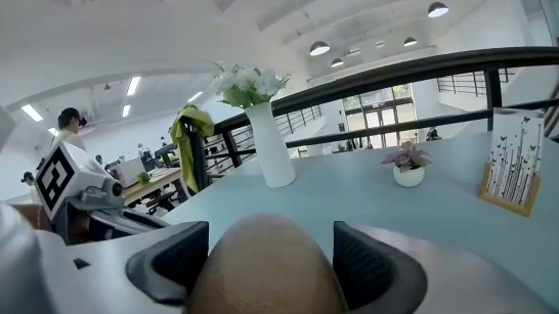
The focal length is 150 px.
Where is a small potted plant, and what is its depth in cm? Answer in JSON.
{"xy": [411, 161], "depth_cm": 22.9}
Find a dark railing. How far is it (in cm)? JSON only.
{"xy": [306, 99], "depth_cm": 64.2}
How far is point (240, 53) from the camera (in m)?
3.35
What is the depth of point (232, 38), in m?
3.14
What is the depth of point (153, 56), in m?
1.82
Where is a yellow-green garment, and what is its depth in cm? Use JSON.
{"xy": [204, 123], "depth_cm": 91.6}
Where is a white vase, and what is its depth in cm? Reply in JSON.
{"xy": [271, 151], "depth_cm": 41.8}
